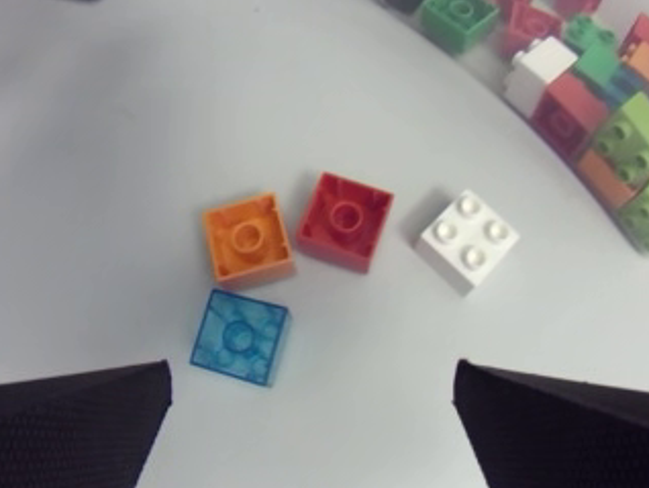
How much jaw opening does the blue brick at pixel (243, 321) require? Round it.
3 cm
